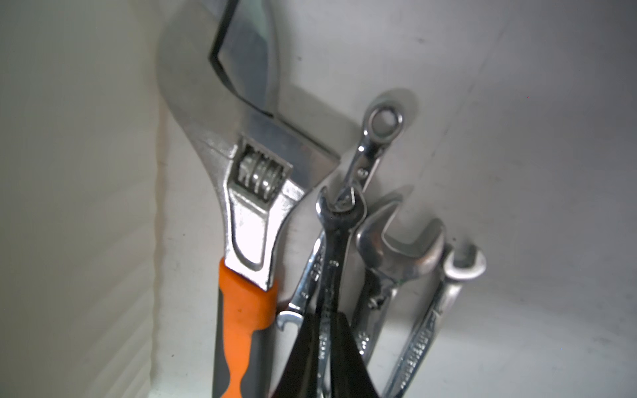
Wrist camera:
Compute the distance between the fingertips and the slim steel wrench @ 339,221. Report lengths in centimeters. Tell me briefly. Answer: My estimate: 4.8 cm.
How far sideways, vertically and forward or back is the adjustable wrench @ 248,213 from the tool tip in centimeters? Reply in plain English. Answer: 2.3 cm left, 5.1 cm up and 0.0 cm back from the fingertips.
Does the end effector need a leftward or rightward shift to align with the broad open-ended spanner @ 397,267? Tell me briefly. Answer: I'd say right.
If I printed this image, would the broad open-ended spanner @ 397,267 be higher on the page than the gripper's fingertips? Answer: Yes.
